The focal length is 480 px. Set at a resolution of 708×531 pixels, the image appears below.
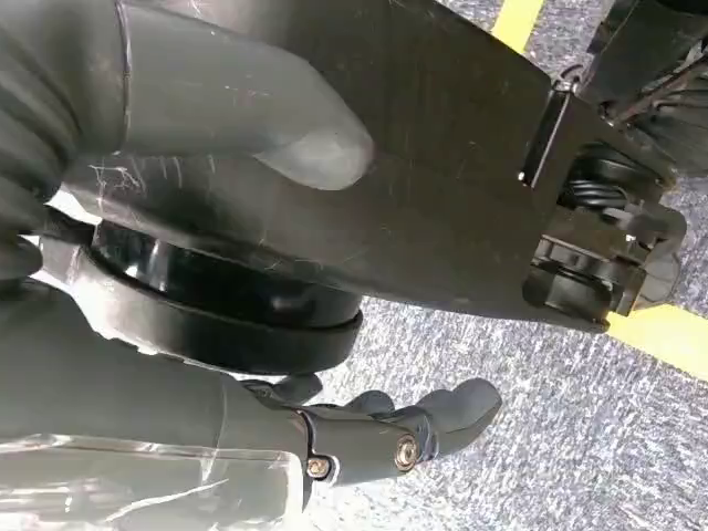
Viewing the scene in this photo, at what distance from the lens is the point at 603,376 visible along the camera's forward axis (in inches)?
27.89

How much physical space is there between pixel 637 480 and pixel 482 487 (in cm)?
25.4

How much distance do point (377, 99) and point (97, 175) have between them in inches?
3.95

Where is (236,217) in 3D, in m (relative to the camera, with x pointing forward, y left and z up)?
(0.170, 0.041, 0.017)

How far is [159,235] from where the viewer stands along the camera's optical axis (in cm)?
17.3

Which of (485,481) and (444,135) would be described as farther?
(485,481)

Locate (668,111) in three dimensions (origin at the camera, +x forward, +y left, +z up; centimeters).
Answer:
(65.0, -44.0, 21.6)

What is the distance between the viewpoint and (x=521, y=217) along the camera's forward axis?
0.708ft

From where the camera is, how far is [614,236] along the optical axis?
0.229m

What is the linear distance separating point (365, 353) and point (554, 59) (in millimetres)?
658

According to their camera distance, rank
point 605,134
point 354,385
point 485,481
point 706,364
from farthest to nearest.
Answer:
1. point 354,385
2. point 485,481
3. point 706,364
4. point 605,134

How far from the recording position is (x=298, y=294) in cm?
20.1

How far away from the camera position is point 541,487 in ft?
2.494

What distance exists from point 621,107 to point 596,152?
16.43 inches

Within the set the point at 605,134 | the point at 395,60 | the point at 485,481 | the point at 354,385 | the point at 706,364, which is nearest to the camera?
the point at 395,60

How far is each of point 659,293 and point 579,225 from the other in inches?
21.40

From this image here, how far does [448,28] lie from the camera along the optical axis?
0.577ft

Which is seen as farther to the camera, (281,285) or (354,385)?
(354,385)

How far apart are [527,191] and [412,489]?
834 millimetres

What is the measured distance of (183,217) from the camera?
168 mm

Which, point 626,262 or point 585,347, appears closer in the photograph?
point 626,262

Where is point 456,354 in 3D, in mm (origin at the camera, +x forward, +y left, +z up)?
(876, -189, -165)

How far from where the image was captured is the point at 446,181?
0.637 ft
